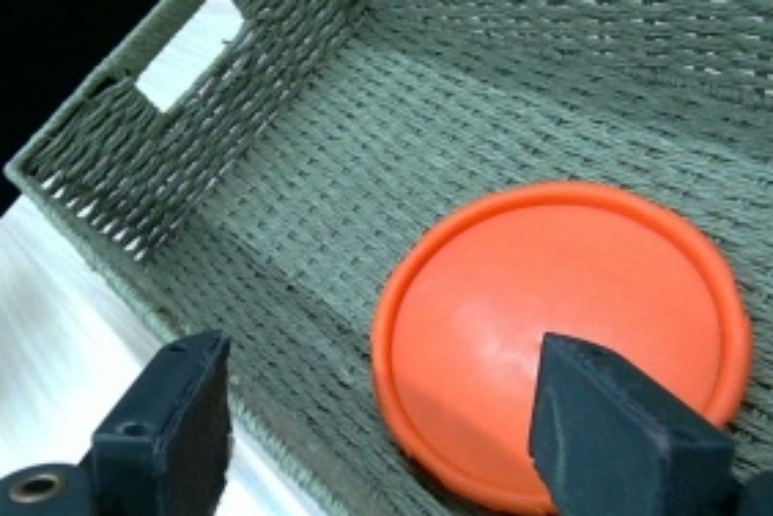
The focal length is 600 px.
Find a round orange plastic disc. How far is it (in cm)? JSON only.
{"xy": [568, 259], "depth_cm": 26.7}
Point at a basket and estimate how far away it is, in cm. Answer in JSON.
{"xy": [248, 201], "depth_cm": 40.4}
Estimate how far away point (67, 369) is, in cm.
42.7
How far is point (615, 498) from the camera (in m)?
0.08
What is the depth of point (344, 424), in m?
0.30
